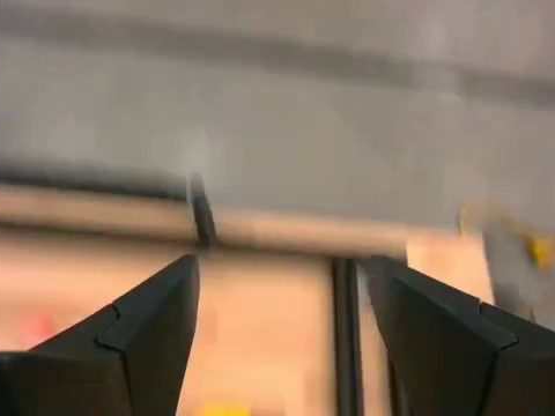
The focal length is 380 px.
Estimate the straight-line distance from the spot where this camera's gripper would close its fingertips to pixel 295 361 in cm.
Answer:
28.5

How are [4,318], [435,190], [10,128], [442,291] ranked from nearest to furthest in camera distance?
[442,291], [4,318], [10,128], [435,190]

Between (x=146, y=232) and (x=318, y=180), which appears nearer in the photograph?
(x=146, y=232)

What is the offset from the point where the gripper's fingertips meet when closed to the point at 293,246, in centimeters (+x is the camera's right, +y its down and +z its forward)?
(1.1, 2.3, 29.5)

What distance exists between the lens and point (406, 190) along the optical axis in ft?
1.698

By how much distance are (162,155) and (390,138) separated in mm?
319

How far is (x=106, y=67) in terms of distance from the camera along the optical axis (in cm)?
49.1

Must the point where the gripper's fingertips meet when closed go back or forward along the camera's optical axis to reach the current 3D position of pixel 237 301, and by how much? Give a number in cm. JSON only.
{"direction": "forward", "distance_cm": 26.5}

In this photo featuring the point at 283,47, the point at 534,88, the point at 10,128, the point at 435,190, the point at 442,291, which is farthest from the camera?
the point at 534,88

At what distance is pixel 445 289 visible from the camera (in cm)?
8.5

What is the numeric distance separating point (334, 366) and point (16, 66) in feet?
1.724

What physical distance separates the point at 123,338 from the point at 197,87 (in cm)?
49.4

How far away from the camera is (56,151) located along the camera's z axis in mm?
427

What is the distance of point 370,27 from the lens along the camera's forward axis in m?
0.631

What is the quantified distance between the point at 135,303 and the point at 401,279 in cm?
6.0

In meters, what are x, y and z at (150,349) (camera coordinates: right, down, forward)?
(-0.023, 0.025, 0.066)

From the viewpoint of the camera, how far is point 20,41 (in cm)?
48.0

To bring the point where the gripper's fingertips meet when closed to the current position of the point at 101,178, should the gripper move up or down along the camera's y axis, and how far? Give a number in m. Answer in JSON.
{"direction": "up", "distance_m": 0.053}

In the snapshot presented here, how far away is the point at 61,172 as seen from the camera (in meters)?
0.415

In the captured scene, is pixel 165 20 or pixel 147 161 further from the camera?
pixel 165 20

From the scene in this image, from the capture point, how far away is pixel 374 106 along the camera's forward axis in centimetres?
56.7

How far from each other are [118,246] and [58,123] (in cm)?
19.3

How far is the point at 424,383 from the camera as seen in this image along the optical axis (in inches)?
3.23

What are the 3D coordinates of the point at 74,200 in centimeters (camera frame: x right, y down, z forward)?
(-20.9, -0.8, 37.6)

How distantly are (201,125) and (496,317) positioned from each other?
45.4cm

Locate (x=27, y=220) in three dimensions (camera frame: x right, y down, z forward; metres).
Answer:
(-0.250, 0.012, 0.361)

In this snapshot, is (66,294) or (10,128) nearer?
(66,294)
